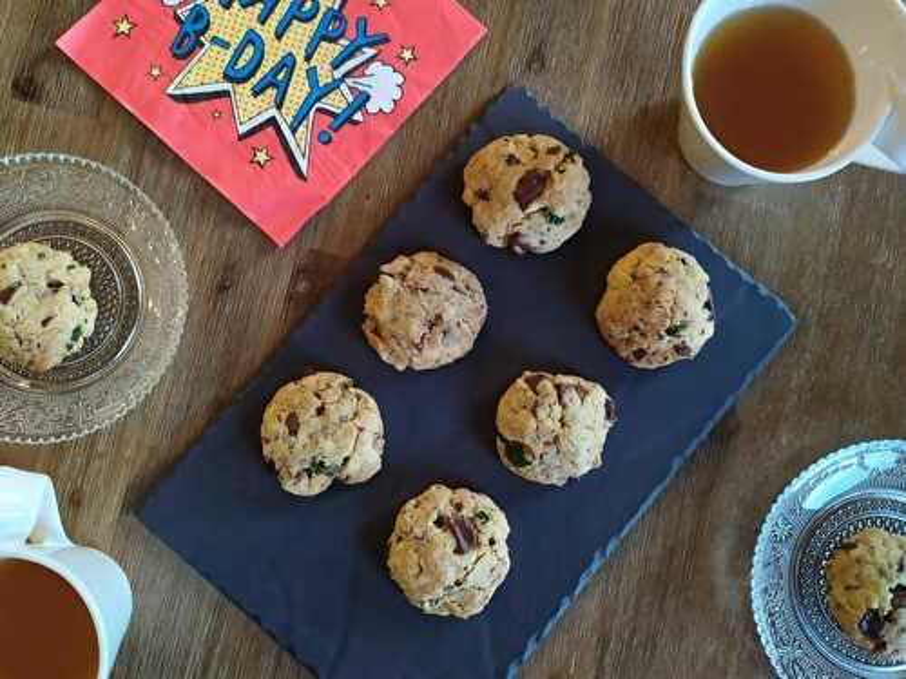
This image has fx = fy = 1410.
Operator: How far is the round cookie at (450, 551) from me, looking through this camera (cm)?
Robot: About 68.4 cm.
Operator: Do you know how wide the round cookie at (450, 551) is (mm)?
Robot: About 61 mm.
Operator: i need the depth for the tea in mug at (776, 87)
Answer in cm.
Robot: About 69.0 cm.
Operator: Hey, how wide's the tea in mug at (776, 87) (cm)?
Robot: About 7.6 cm.
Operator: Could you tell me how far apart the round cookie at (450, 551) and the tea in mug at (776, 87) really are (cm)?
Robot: About 27.8 cm.
